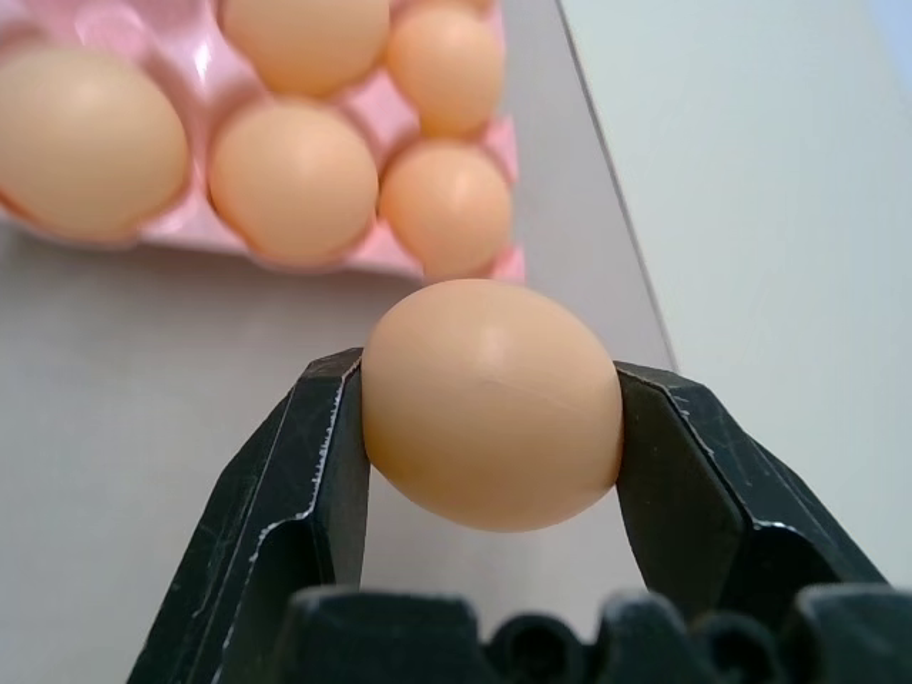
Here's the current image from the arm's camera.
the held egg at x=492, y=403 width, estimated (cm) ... 4
